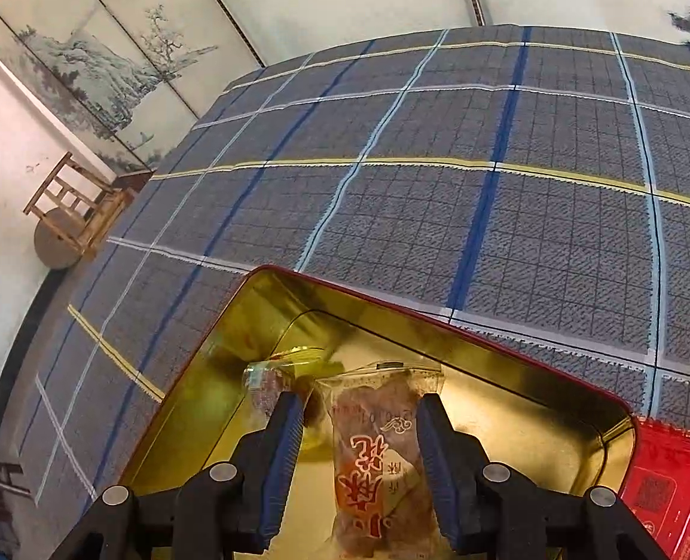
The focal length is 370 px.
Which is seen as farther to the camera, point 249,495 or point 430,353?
point 430,353

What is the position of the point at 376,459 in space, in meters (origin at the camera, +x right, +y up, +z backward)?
(0.012, -0.068, -0.128)

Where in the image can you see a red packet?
[672, 493]

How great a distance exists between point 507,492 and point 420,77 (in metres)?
0.36

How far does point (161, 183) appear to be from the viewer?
17.60 inches

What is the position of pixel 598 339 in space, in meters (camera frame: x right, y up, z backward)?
(0.114, -0.025, -0.136)

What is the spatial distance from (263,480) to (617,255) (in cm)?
18.5

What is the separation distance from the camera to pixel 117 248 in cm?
40.2

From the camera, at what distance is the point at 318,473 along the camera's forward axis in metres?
0.16

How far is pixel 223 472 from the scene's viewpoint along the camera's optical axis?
0.245 feet

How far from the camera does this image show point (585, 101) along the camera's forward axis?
0.22 meters

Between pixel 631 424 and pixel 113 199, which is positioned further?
pixel 113 199

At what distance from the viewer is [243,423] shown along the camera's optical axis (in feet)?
0.60

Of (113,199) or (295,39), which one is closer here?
(295,39)

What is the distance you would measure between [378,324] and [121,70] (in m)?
1.36

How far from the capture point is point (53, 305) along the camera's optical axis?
2175 mm

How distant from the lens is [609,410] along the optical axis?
0.09m

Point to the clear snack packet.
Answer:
[379, 464]

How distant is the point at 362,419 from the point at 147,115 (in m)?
1.45
